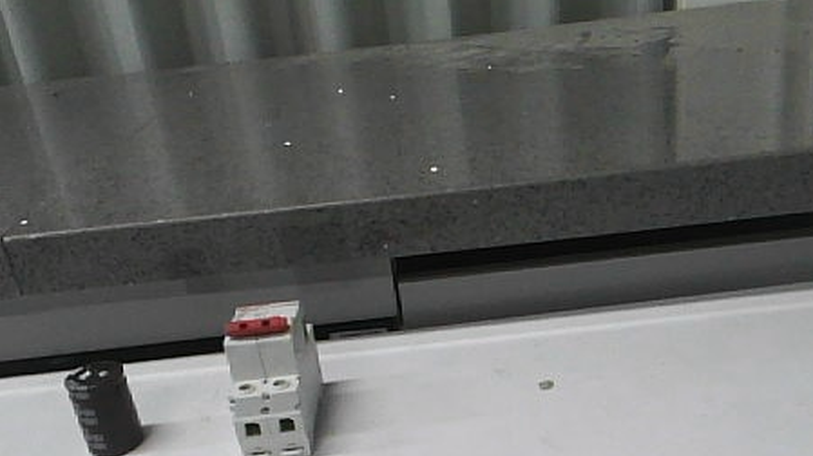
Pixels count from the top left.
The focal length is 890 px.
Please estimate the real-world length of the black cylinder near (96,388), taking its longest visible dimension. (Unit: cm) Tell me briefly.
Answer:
Maybe 5.1 centimeters.
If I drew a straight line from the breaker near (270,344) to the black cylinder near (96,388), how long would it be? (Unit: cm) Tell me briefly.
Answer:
Roughly 10.1 centimeters.
